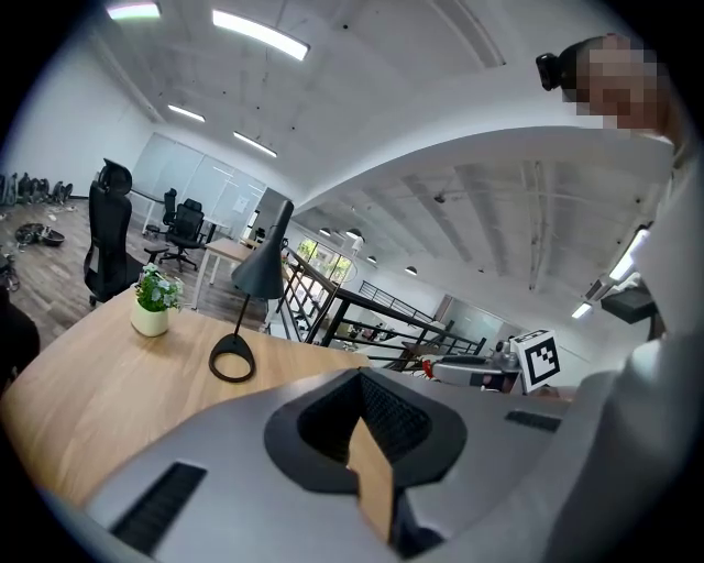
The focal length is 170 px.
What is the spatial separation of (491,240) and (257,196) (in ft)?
20.929

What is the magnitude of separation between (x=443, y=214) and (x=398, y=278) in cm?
318.0

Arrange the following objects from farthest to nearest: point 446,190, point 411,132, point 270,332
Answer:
point 446,190
point 270,332
point 411,132

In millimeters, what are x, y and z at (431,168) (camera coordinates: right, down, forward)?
(597, -874, 1050)

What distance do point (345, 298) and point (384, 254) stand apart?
541.3cm

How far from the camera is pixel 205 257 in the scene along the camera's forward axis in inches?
55.05

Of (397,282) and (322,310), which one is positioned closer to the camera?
(322,310)

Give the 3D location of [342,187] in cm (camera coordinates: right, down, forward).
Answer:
(-15.2, -134.4, 213.6)

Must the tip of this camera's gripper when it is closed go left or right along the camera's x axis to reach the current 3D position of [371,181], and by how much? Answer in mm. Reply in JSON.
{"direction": "right", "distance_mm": 189}

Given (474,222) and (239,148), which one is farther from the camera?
(239,148)

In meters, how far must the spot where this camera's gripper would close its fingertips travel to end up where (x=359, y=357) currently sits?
0.885

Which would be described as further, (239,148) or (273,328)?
(239,148)

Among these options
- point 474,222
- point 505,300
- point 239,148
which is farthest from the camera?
point 505,300

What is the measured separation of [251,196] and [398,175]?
471.0 cm

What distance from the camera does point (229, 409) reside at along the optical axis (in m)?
0.051

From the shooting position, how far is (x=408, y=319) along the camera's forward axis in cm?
180.5

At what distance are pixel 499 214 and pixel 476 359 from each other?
3520 mm

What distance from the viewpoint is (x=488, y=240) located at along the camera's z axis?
3221 millimetres

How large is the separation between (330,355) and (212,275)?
2.547 metres

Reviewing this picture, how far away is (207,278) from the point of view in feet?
7.339

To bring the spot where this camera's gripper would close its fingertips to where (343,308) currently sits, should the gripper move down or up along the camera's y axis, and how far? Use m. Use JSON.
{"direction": "down", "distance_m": 0.155}

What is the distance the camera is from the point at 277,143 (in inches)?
135.75

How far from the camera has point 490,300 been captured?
4507 millimetres

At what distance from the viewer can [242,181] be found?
3851 millimetres

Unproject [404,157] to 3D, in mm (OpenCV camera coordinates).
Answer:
(399, -988, 1093)

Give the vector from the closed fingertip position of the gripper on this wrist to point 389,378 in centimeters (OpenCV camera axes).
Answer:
(1.4, 0.5, -1.8)

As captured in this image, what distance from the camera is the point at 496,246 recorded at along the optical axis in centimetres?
323.3
